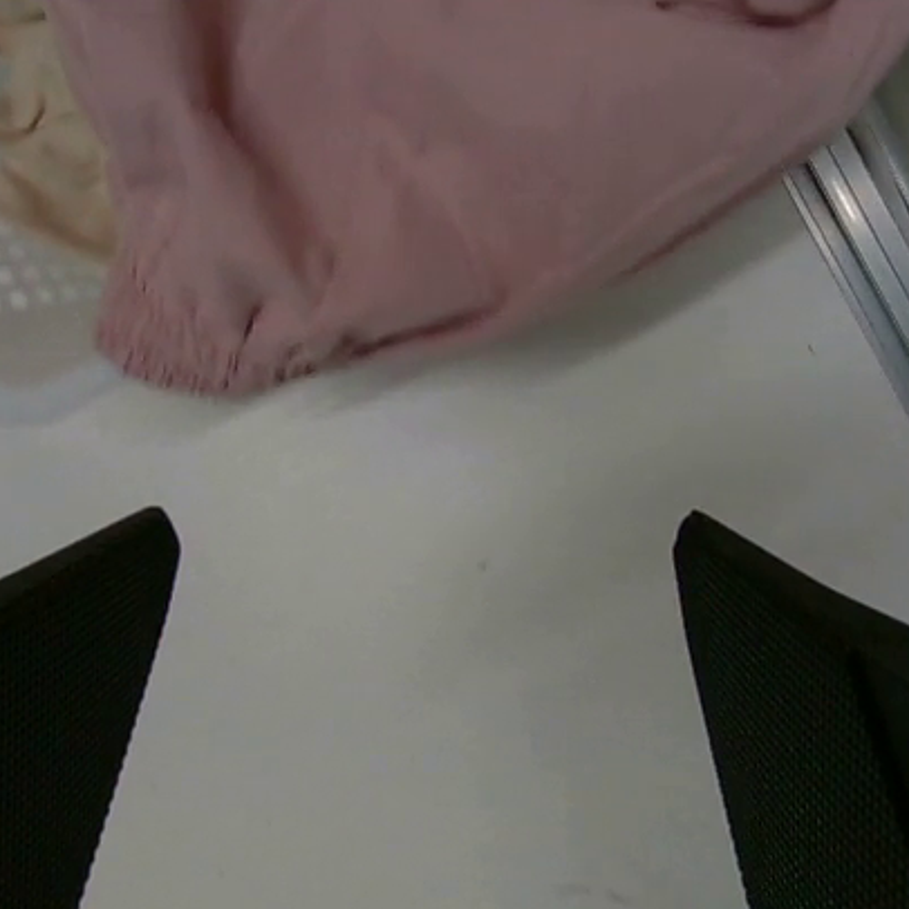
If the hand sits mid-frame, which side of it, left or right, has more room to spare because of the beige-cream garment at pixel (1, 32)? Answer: Right
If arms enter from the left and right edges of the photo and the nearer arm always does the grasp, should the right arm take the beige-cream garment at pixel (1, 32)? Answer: No
